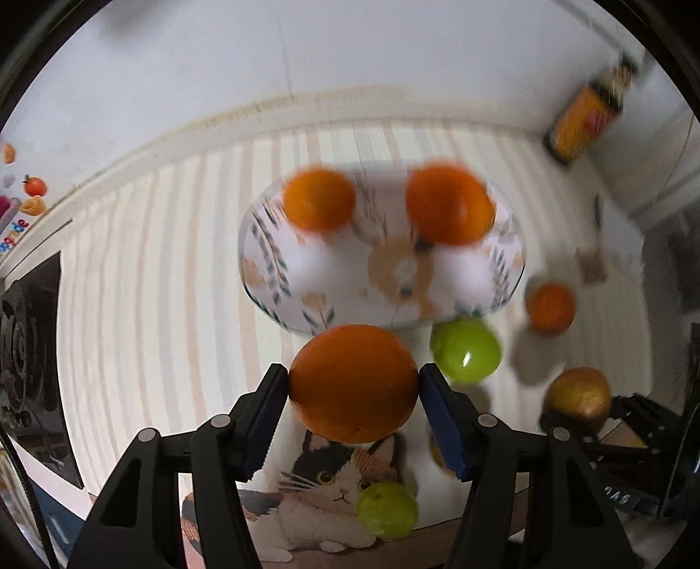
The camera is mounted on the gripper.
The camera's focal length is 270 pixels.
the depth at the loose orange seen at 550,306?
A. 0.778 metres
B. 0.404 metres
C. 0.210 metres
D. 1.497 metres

C.

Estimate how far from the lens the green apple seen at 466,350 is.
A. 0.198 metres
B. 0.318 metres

A.

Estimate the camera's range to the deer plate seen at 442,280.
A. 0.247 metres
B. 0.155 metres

A.

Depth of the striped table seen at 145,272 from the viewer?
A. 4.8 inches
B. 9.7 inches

B.

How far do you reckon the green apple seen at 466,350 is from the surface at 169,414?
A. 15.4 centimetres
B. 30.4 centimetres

B.

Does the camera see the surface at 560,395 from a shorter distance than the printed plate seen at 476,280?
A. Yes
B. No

A.

